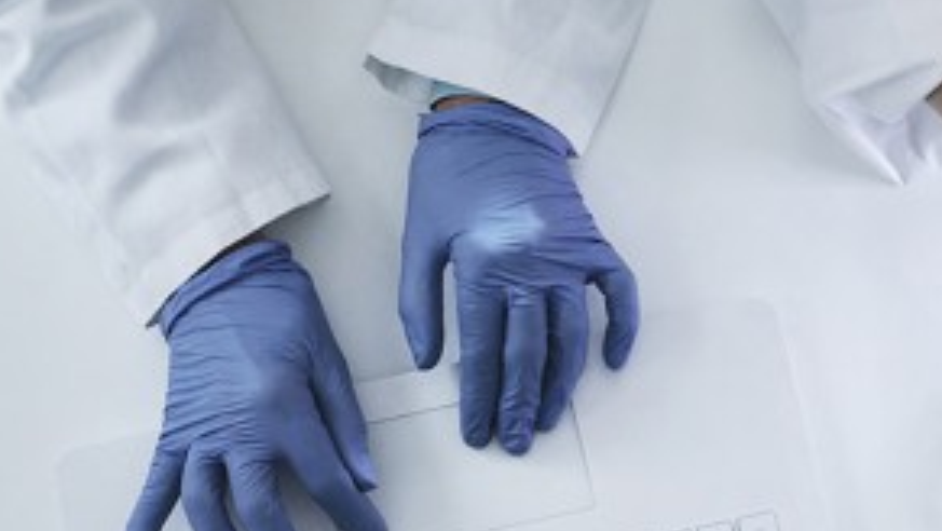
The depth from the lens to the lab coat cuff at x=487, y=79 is 0.84 m.
